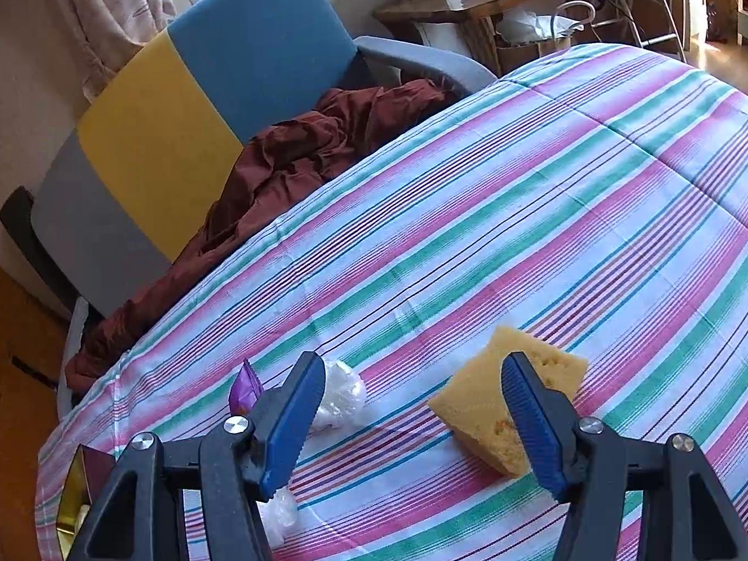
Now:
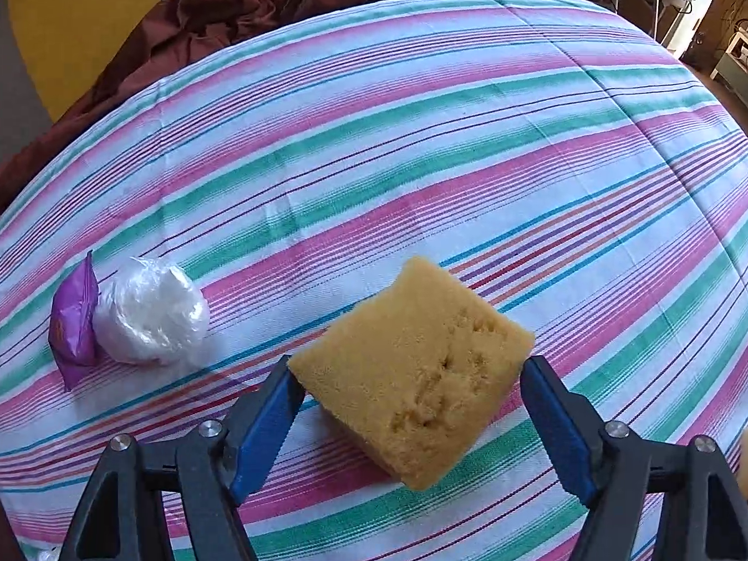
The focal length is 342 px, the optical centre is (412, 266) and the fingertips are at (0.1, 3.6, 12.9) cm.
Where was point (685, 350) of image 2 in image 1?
[729, 341]
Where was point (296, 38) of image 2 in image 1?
[378, 170]
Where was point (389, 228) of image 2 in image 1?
[483, 309]
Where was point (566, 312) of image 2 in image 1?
[618, 338]
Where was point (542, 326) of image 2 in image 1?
[601, 353]
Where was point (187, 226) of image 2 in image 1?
[337, 333]
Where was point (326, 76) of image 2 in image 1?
[411, 201]
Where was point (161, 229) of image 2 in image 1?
[315, 338]
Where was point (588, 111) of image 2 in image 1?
[615, 166]
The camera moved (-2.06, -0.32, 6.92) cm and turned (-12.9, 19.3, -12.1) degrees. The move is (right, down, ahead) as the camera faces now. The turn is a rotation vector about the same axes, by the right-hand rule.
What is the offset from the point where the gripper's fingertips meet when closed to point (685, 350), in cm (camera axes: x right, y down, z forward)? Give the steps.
Same point in image 1: (729, 341)
Lens distortion: too large to triangulate
Estimated depth ≈ 14.1 cm
Right of the camera ≈ 15.3 cm
Down from the camera ≈ 4.7 cm
Offset = (right, down, depth) − fingertips = (15.3, 4.7, 14.1) − (0.1, 3.6, 12.9) = (15.2, 1.1, 1.2) cm
Would closing now pinch that exact spot? no
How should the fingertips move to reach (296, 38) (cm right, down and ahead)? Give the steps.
Same point in image 1: (378, 170)
Lens distortion: too large to triangulate
Estimated depth ≈ 23.0 cm
Right of the camera ≈ -9.7 cm
Down from the camera ≈ -19.2 cm
Offset = (right, down, depth) − fingertips = (-9.7, -19.2, 23.0) − (0.1, 3.6, 12.9) = (-9.8, -22.8, 10.1) cm
Would closing now pinch that exact spot? no
